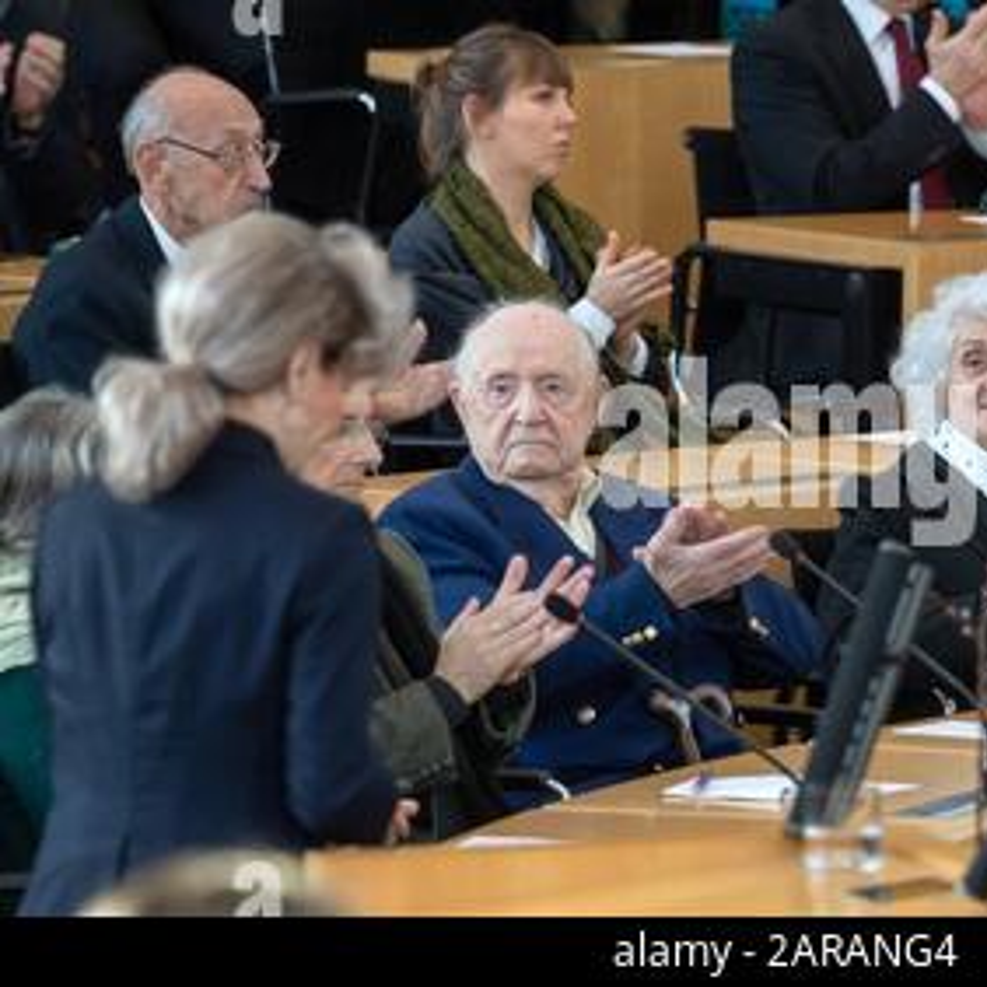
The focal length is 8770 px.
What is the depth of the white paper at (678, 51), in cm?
2325.5
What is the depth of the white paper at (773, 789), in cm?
1216.8
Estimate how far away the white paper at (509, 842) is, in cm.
1129.7
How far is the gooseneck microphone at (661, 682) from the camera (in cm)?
1160.8
